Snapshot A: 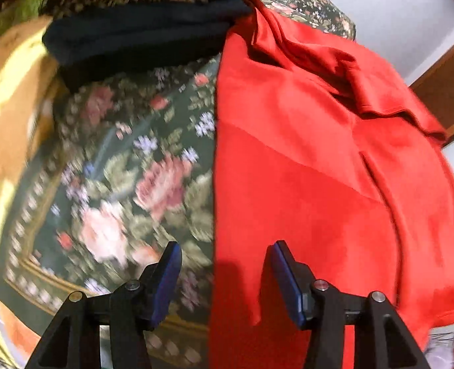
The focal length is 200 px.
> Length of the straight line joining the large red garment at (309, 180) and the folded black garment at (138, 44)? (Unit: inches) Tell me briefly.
Estimated: 9.3 inches.
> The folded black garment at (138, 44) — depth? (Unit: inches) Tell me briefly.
The folded black garment at (138, 44) sits about 7.1 inches away.
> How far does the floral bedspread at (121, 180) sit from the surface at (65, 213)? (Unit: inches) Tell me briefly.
~2.8 inches
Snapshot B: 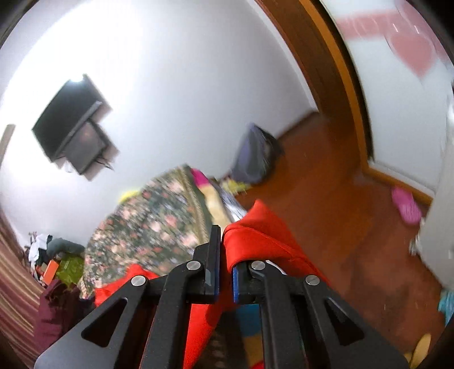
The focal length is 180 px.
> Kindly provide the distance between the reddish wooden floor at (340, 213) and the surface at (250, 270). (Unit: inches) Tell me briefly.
36.1 inches
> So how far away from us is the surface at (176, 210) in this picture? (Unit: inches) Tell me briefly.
Approximately 26.8 inches.
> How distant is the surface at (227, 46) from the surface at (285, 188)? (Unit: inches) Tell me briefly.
Close to 51.1 inches.
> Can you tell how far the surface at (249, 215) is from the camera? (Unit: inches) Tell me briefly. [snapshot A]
5.1 inches from the camera.
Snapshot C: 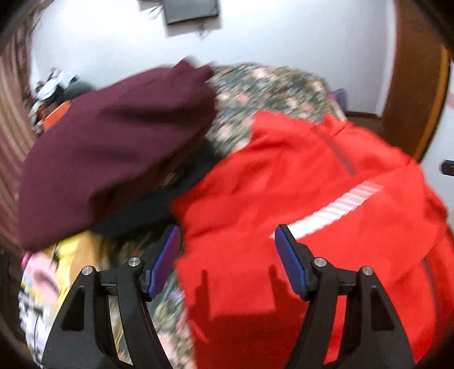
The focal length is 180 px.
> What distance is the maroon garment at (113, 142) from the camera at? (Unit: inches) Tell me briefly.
Roughly 5.2 inches from the viewpoint.
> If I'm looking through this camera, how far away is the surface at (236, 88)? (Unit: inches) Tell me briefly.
Around 22.1 inches.
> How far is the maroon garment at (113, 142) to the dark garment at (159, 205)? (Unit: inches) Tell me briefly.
The distance is about 4.4 inches.
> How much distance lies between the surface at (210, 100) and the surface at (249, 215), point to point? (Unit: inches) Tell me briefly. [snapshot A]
About 5.2 inches, straight-line.
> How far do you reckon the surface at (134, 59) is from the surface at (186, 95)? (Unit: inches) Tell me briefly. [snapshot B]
It comes to 21.8 inches.
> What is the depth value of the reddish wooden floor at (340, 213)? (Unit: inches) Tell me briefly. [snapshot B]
29.6 inches, roughly.
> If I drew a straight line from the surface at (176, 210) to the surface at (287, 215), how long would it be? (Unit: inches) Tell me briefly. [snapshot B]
Roughly 25.3 inches.
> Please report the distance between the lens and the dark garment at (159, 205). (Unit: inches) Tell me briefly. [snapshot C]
Somewhere near 8.7 inches.
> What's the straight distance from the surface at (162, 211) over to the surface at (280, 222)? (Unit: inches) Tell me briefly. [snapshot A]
roughly 3.7 inches
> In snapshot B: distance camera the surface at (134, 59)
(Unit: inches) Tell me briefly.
It's 38.4 inches away.
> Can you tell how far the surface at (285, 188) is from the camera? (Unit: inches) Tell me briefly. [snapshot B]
The surface at (285, 188) sits about 45.1 inches away.
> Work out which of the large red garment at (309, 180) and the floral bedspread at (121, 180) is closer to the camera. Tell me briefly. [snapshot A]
The large red garment is closer.
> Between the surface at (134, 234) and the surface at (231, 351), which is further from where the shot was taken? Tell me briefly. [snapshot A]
The surface at (134, 234) sits farther back.
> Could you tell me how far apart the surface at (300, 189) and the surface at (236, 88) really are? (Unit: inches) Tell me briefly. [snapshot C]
Close to 18.9 inches.
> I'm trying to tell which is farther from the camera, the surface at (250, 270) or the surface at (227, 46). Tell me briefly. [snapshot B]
Looks like the surface at (227, 46).
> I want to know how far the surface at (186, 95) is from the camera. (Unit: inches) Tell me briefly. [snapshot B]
It's roughly 49.0 inches from the lens.
